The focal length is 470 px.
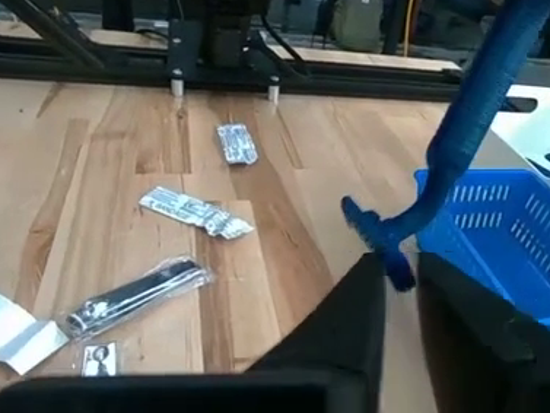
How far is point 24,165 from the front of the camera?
0.405 meters

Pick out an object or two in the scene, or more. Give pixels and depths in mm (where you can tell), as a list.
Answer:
- blue razor (476, 101)
- blue tray (527, 254): 354 mm
- metal clipper (134, 296): 290 mm

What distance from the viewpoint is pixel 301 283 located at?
32.2cm

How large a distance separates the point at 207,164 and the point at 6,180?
14.6 centimetres

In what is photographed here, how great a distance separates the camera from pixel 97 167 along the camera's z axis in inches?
16.26

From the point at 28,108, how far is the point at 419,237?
0.378m

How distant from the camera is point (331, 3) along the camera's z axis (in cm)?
343.6

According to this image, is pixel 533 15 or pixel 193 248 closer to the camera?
pixel 533 15

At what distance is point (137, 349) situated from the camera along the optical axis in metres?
0.273

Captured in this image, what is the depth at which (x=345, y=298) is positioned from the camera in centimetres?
7.9

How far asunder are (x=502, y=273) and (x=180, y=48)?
436 millimetres

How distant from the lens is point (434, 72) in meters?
0.669

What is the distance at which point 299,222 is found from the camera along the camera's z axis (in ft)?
1.234

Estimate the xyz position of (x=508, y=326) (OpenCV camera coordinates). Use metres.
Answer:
(0.034, 0.018, 0.065)

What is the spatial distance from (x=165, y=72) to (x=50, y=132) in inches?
5.77

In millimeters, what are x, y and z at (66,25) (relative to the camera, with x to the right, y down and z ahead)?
(-208, -185, 517)

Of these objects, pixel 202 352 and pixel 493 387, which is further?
pixel 202 352

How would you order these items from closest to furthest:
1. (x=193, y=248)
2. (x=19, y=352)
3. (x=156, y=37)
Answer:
(x=19, y=352), (x=193, y=248), (x=156, y=37)
